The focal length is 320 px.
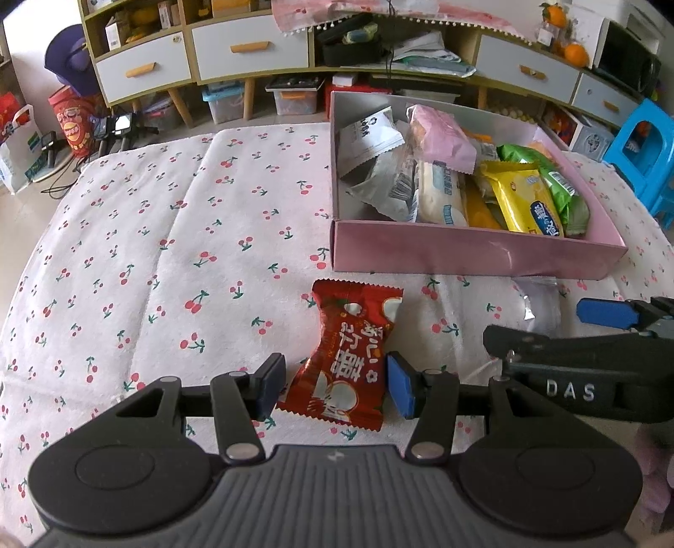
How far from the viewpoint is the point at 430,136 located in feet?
0.637

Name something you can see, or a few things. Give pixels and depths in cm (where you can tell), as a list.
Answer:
- cherry-print cloth [148,252]: 21.1 cm
- blue stool [643,147]
- red snack packet [349,358]: 14.1 cm
- pink box [464,252]: 18.2 cm

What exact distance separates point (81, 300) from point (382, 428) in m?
0.233

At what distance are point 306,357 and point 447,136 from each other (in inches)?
6.89

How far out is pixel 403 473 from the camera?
53 mm

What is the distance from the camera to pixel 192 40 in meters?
0.662

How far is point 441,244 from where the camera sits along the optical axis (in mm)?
175

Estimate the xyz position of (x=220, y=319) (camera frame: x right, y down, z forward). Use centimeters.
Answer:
(-6.8, 2.0, 18.0)

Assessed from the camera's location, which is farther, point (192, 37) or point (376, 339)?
point (192, 37)

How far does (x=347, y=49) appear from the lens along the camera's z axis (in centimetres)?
73.8

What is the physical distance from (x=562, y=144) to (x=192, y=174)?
4.695 feet

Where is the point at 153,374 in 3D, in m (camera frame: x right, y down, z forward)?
(-0.107, 0.052, 0.159)

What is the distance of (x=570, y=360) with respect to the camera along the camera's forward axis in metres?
0.104

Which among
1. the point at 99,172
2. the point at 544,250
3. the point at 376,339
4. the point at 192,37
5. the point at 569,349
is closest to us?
the point at 569,349

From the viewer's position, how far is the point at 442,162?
198mm

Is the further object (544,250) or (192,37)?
(192,37)

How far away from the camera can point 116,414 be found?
6.4cm

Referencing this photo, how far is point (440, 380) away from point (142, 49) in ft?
3.790
